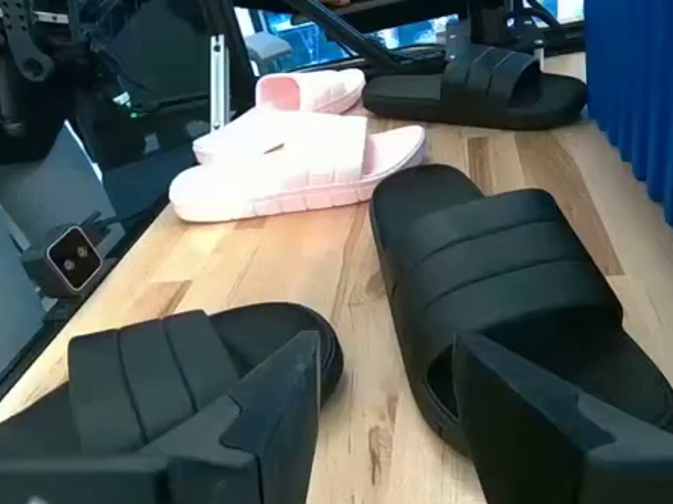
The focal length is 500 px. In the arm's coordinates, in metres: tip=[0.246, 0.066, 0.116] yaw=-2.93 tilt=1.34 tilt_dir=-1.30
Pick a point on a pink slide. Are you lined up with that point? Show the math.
Pink slide: at (325, 171)
Spot straight below the gripper: below the picture
Offset right in the picture ≈ -0.050 m
Offset up in the picture ≈ 0.314 m
Picture right, in the arm's axes = (cos(yaw), sin(yaw)) = (cos(-2.93), sin(-2.93)) = (-0.978, -0.210)
Picture up, in the arm's axes = (-sin(yaw), cos(yaw)) = (0.210, -0.978)
Move = offset right × picture right + offset up × picture up = -0.050 × (-0.978, -0.210) + 0.314 × (0.210, -0.978) = (0.115, -0.297) m
Target = tip + move = (0.246, 0.066) + (0.115, -0.297) = (0.361, -0.231) m
Length of the move = √(0.115² + (-0.297)²) = 0.318 m
Lined up (within 0.02 m)? 0.318 ≥ 0.02, so no
